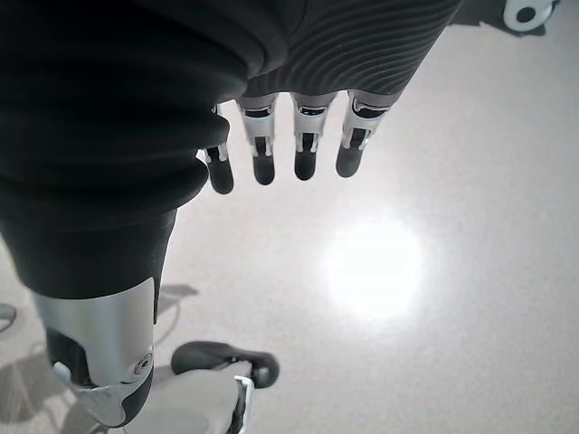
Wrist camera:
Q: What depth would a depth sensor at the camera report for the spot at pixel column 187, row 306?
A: 480 mm
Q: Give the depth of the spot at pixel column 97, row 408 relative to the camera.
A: 72 mm
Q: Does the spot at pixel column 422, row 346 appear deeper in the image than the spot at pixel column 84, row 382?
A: Yes
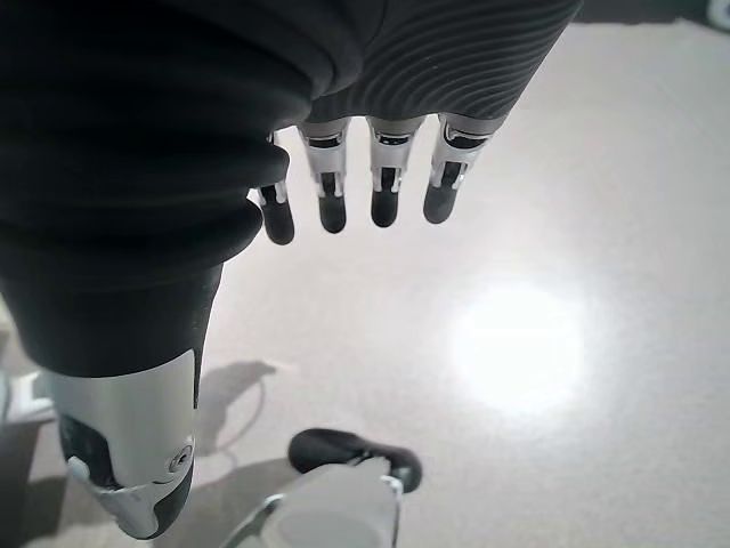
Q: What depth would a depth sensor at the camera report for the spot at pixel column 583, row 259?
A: 512 mm
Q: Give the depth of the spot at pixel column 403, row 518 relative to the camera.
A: 451 mm
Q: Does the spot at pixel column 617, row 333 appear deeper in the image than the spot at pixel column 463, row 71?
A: Yes
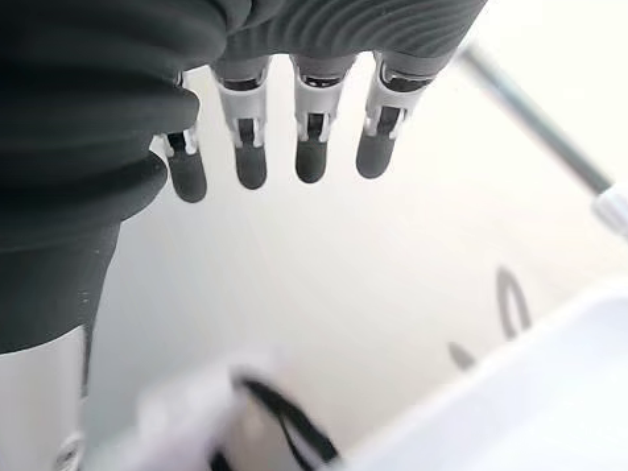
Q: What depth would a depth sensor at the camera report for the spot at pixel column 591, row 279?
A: 432 mm
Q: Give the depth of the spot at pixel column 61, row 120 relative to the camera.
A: 43 mm
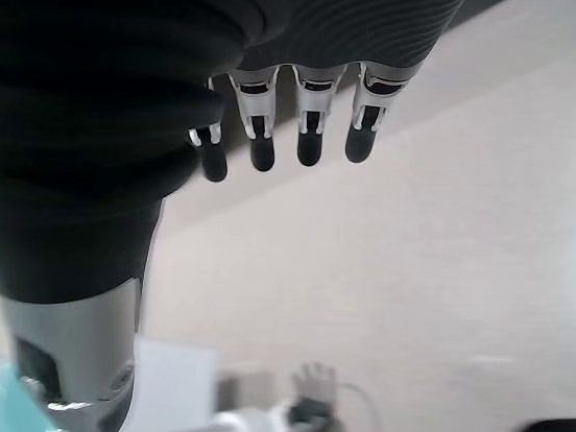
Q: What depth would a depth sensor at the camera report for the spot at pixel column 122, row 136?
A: 47 mm
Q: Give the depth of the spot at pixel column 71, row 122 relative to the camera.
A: 42 mm
